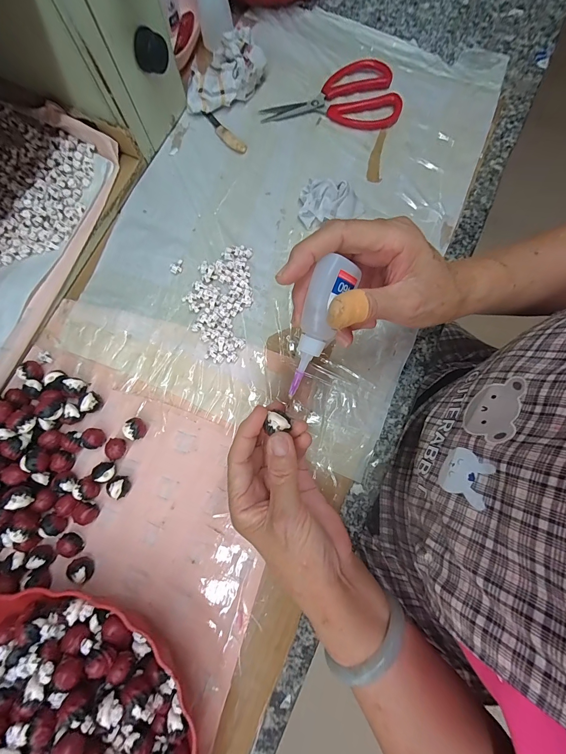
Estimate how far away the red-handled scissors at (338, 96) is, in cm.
38.0
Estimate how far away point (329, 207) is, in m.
0.330
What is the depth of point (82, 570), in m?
0.267
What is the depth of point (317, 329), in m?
0.193
